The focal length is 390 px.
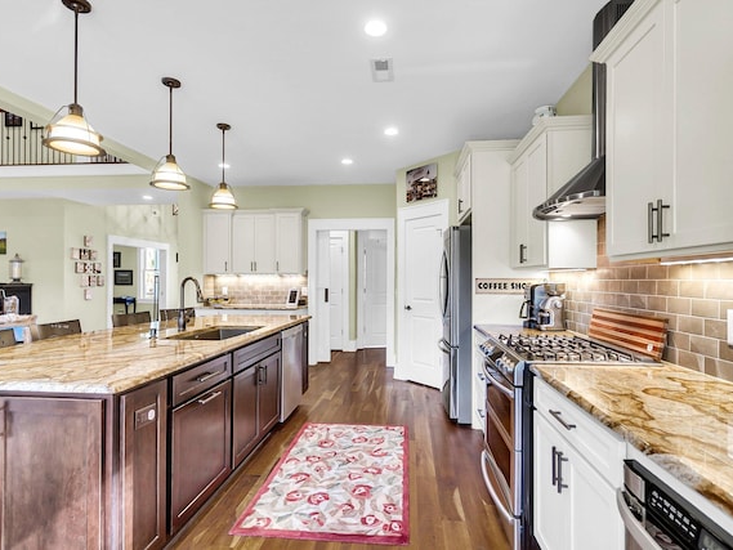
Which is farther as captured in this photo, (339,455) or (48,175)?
(48,175)

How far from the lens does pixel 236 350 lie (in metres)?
2.54

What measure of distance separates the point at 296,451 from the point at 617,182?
2728mm

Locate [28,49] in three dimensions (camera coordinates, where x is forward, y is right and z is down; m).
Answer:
(2.49, -2.14, -1.43)

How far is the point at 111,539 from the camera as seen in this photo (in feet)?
4.98

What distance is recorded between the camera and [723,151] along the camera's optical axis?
1091mm

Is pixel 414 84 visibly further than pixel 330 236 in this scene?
No

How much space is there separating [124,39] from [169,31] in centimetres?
32

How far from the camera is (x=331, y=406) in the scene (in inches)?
160

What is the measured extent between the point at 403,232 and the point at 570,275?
8.24ft

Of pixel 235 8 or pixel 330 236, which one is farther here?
pixel 330 236

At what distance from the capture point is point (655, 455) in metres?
0.88

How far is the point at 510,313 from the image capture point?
3.42 meters

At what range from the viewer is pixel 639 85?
1.50 m

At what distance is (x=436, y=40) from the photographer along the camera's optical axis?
7.82ft

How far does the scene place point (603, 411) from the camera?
3.75ft

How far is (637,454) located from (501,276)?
2511 mm

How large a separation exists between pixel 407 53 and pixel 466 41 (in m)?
0.38

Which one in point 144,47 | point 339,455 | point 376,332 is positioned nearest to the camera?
point 144,47

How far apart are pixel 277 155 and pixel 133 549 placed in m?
3.93

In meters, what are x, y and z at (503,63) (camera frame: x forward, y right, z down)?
(2.63, 0.93, -1.44)

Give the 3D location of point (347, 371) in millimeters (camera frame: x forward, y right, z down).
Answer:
(5563, -275, 1385)

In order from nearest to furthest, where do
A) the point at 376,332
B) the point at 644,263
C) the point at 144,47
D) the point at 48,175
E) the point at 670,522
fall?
the point at 670,522 < the point at 644,263 < the point at 144,47 < the point at 48,175 < the point at 376,332
